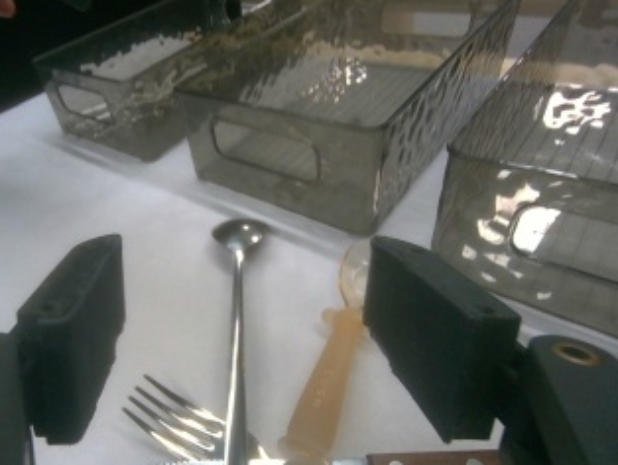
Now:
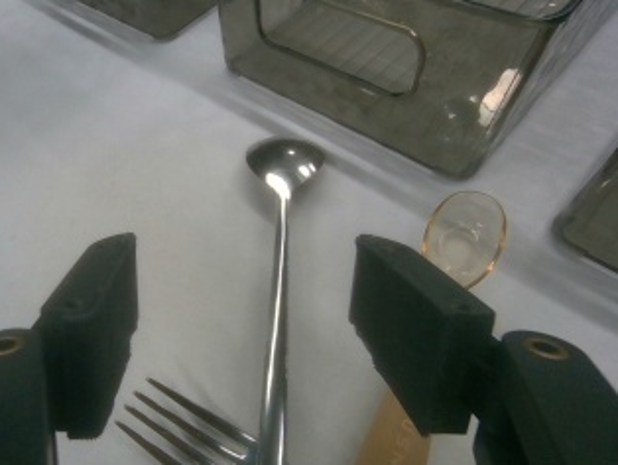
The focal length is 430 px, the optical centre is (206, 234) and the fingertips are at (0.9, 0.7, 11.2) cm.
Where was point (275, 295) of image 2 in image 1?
[235, 323]
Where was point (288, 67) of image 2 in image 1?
[240, 173]
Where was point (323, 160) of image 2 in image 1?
[268, 231]
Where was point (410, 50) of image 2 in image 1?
[312, 153]
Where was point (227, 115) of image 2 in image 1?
[198, 208]
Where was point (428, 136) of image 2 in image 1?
[338, 209]
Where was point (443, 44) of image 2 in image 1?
[328, 148]
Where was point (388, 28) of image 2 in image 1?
[296, 141]
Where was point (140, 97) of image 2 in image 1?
[132, 200]
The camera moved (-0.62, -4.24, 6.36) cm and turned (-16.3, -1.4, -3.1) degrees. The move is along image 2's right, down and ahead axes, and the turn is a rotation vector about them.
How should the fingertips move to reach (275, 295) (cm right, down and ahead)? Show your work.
Same point in image 1: (235, 323)
Lens distortion: small
Corrected for the turn = (235, 323) rotated by (16.3, 1.4, 3.1) degrees = (244, 201)
Disparity in y = 201 - 295 = -94 px
Pixels from centre = 201 - 234 = -33 px
Depth = (focal length * move down - pixels from centre * move ahead) / disparity = (430 * (-4.24) - (-33) * 6.36) / (-94) = (-1823.2 - (-209.88)) / (-94) = -1613.32 / (-94) = 17.2 cm
Right of the camera = (x - centre x) * depth / focal length = (275 - 206) * 17.2 / 430 = 2.8 cm
Down from the camera = (y - centre y) * depth / focal length = (295 - 234) * 17.2 / 430 = 2.4 cm
From the fingertips = (right, down, depth) - fingertips = (2.8, 2.4, 17.2) - (0.9, 0.7, 11.2) = (1.9, 1.7, 6.0) cm
Between the fingers? no
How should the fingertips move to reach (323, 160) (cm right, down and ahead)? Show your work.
Same point in image 1: (268, 231)
Lens distortion: small
Corrected for the turn = (268, 231) rotated by (16.3, 1.4, 3.1) degrees = (285, 109)
Disparity in y = 109 - 160 = -51 px
Pixels from centre = 109 - 234 = -125 px
Depth = (focal length * move down - pixels from centre * move ahead) / disparity = (430 * (-4.24) - (-125) * 6.36) / (-51) = (-1823.2 - (-795)) / (-51) = -1028.2 / (-51) = 20.2 cm
Right of the camera = (x - centre x) * depth / focal length = (323 - 206) * 20.2 / 430 = 5.5 cm
Down from the camera = (y - centre y) * depth / focal length = (160 - 234) * 20.2 / 430 = -3.5 cm
From the fingertips = (right, down, depth) - fingertips = (5.5, -3.5, 20.2) - (0.9, 0.7, 11.2) = (4.6, -4.2, 9.0) cm
Between the fingers? no
